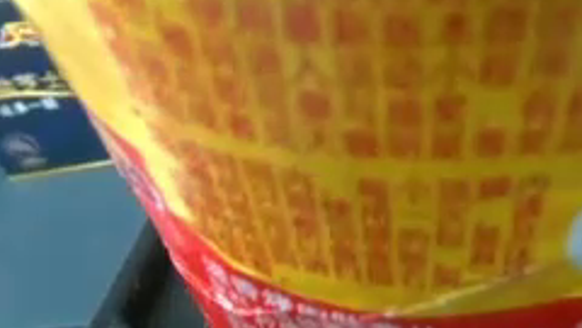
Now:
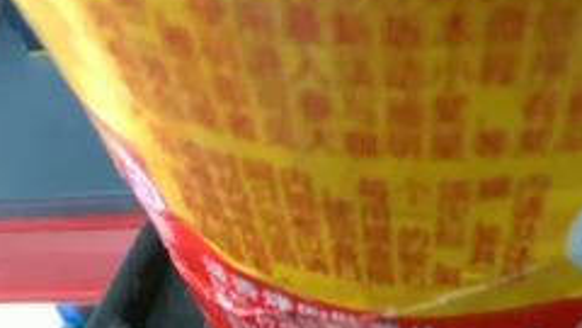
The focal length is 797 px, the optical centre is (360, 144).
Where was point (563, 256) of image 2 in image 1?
on the gripper
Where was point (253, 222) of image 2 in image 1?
on the gripper
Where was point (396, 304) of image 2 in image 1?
on the gripper
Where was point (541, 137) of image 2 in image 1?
on the gripper
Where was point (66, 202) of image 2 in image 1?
out of view
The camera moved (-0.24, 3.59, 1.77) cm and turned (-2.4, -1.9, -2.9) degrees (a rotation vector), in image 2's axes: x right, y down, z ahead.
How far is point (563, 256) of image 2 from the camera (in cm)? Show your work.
Match in image 1: it moves with the camera, so can't triangulate
Depth ≈ 5.2 cm
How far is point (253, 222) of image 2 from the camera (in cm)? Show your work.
Match in image 1: it moves with the camera, so can't triangulate
Depth ≈ 5.2 cm
